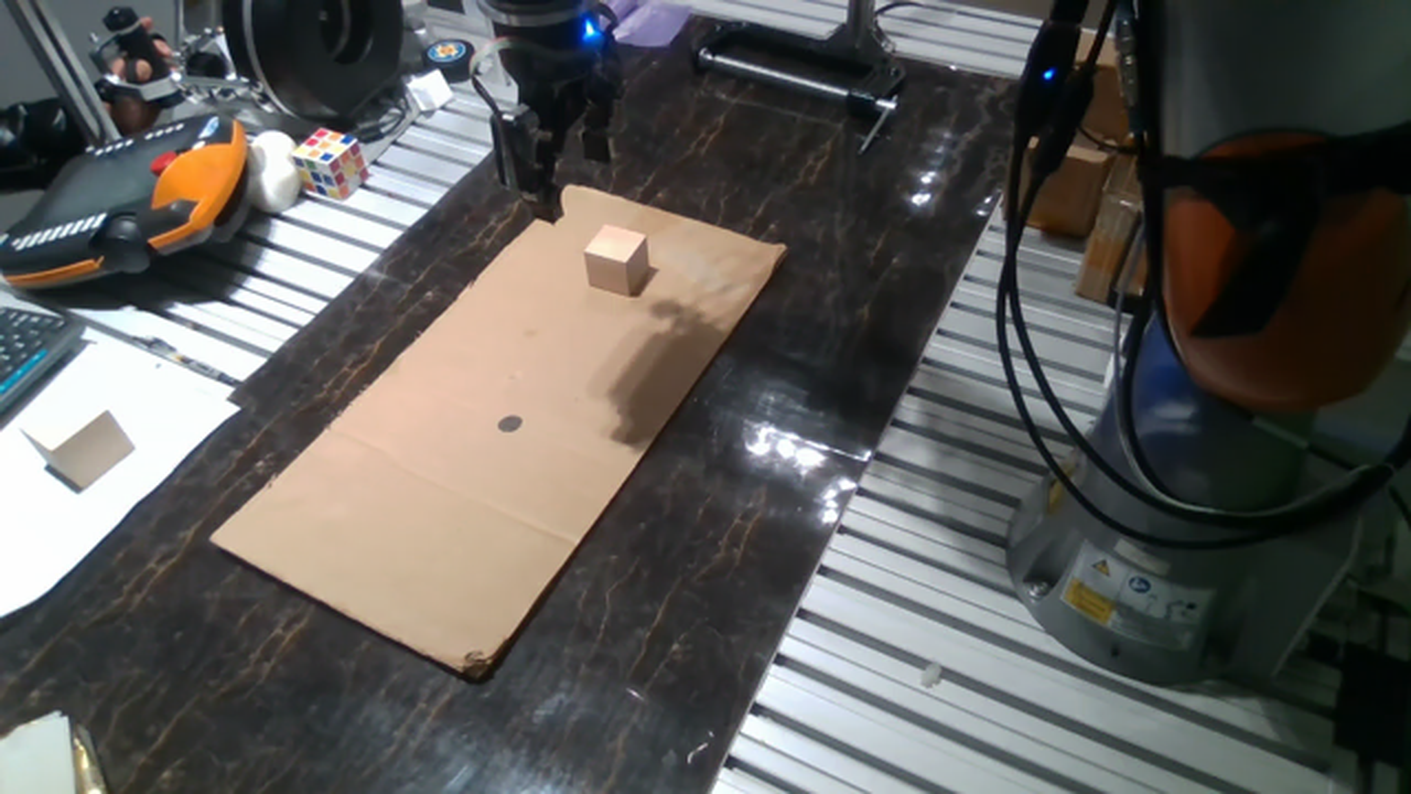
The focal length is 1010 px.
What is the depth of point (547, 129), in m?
0.758
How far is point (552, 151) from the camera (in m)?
0.757
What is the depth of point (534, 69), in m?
0.714
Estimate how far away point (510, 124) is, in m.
0.718
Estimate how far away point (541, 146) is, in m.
0.760
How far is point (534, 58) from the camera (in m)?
0.707
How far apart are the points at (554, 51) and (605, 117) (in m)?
0.124
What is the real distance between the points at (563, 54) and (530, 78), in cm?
3.1
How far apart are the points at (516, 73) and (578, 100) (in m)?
0.067
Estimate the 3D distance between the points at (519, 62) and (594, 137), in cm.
13.7
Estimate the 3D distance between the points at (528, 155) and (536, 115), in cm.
3.0
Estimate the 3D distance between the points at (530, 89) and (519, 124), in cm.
3.0
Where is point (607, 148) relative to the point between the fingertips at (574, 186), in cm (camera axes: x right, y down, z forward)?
2.6, -3.4, 1.3
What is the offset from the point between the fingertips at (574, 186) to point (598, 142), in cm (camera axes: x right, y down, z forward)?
1.9, -3.9, 1.2
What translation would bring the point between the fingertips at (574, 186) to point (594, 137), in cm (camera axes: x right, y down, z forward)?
1.5, -4.3, 1.1
